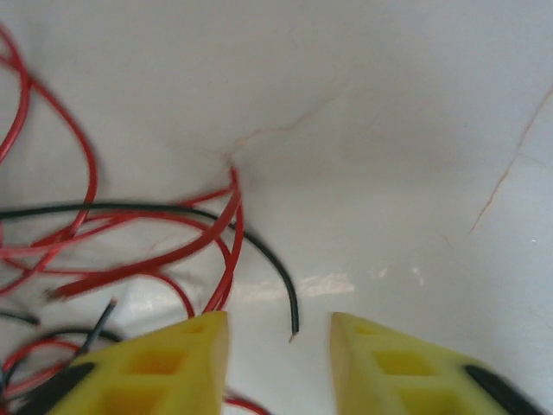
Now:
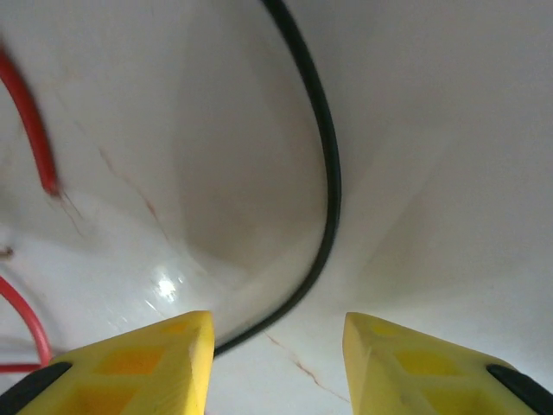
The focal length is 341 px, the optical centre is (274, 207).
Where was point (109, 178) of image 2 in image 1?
[185, 284]
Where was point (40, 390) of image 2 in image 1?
on the gripper
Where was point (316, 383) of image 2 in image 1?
out of view
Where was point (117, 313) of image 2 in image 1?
hidden
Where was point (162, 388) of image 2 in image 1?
on the gripper
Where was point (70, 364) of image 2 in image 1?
on the gripper
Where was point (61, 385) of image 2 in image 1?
on the gripper
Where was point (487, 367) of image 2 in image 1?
on the gripper
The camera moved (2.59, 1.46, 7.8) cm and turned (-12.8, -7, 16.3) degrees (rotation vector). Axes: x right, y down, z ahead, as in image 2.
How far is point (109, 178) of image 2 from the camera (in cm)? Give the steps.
In image 1: (185, 284)
Lens distortion: small
Corrected for the turn = (185, 284) rotated by (12.8, 7, -16.3) degrees = (243, 222)
Parallax in x = 243 - 109 = 134 px
Pixels from centre = 243 - 274 = -31 px
Depth = (focal length * move right - pixels from centre * move ahead) / parallax = (341 * 2.59 - (-31) * 7.8) / 134 = (883.19 - (-241.8)) / 134 = 1124.99 / 134 = 8.4 cm
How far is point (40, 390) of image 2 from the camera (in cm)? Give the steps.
In image 1: it moves with the camera, so can't triangulate
Depth by eye ≈ 5.7 cm
